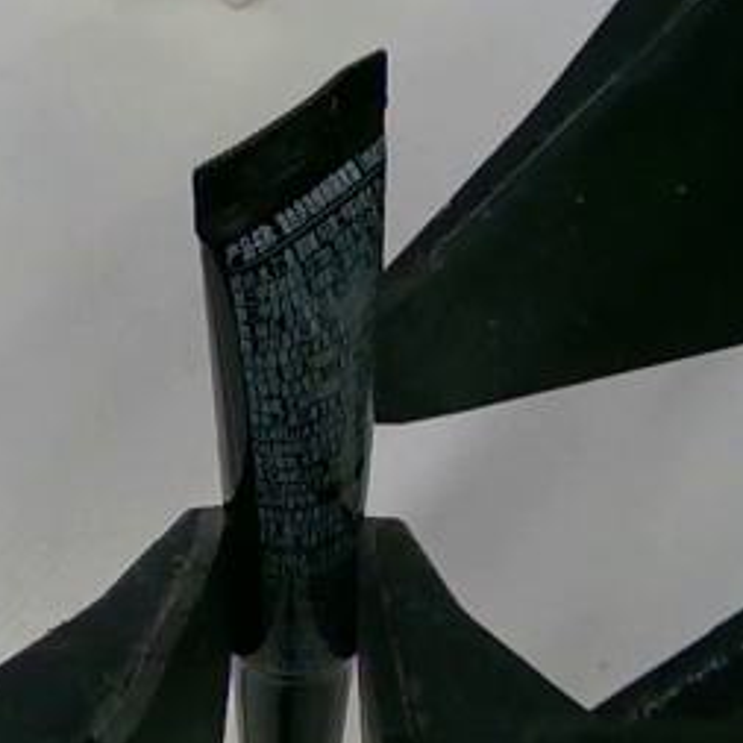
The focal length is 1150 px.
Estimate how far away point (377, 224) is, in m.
0.112
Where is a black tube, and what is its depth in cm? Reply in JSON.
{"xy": [301, 394], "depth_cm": 11.1}
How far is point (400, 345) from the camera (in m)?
0.135
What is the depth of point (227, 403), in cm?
11.4
